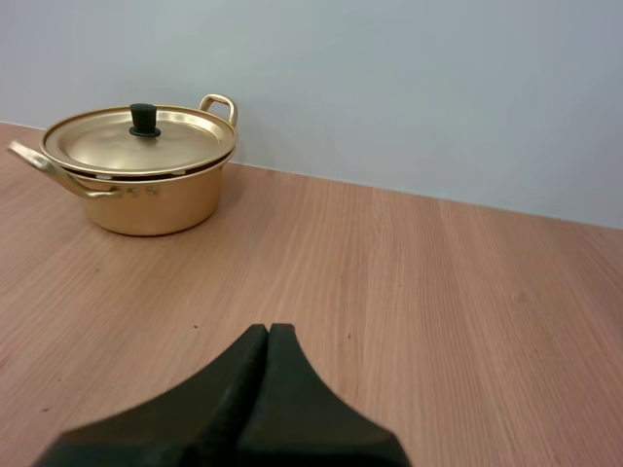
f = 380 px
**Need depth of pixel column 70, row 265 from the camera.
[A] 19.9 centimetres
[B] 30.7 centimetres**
[B] 30.7 centimetres

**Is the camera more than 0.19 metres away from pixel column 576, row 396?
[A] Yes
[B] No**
[A] Yes

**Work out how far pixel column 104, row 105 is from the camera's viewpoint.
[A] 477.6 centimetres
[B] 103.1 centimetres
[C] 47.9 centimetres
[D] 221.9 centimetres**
[C] 47.9 centimetres

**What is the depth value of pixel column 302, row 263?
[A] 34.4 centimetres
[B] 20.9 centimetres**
[A] 34.4 centimetres

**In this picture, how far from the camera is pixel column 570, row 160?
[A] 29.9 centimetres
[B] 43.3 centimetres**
[B] 43.3 centimetres

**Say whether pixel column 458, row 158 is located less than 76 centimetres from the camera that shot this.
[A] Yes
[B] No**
[A] Yes

